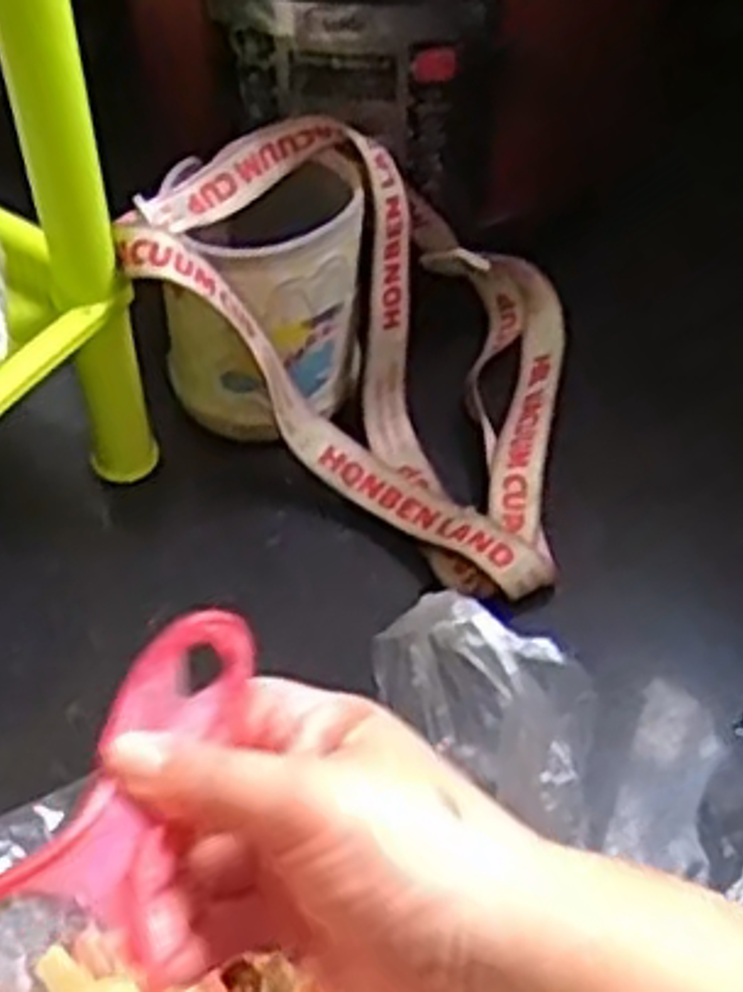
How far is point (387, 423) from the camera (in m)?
0.565
